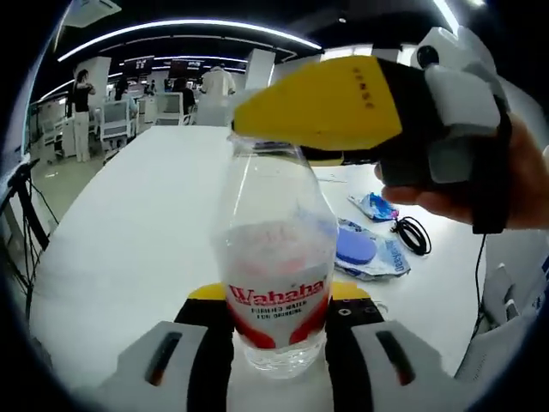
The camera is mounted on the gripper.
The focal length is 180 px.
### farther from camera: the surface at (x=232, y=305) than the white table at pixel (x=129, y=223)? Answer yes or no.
No

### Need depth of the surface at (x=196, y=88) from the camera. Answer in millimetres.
2335

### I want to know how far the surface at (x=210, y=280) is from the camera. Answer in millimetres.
184

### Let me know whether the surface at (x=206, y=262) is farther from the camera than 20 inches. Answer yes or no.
No

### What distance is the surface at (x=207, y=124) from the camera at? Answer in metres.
0.968

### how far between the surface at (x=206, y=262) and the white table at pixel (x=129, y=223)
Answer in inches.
6.0

